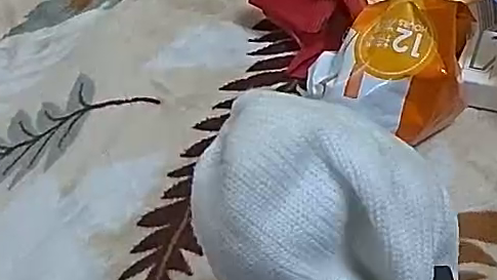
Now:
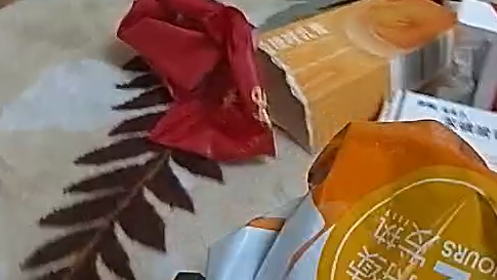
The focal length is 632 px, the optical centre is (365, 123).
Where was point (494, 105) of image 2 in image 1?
out of view
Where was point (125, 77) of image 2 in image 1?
[255, 35]
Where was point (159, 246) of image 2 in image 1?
hidden
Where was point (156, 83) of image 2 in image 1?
[282, 36]
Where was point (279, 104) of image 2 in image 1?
hidden
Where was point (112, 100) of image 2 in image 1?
[246, 48]
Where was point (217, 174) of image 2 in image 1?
hidden
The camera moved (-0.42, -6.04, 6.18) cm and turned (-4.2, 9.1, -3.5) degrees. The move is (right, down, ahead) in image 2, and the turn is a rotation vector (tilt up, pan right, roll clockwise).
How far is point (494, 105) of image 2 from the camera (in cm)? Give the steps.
Same point in image 1: out of view, so can't triangulate
Depth by eye: about 28.2 cm
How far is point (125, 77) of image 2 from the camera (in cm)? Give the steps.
Same point in image 1: (255, 35)
Lens distortion: too large to triangulate
Depth by eye: about 27.2 cm
